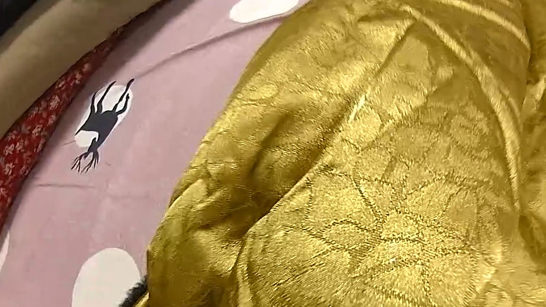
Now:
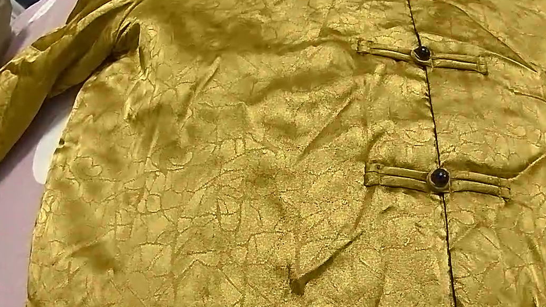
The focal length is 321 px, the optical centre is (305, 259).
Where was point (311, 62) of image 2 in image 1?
out of view
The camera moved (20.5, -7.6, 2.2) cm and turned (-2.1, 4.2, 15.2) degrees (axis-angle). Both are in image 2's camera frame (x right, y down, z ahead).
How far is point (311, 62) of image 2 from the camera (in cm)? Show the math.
Same point in image 1: out of view, so can't triangulate
Estimated depth ≈ 18.1 cm
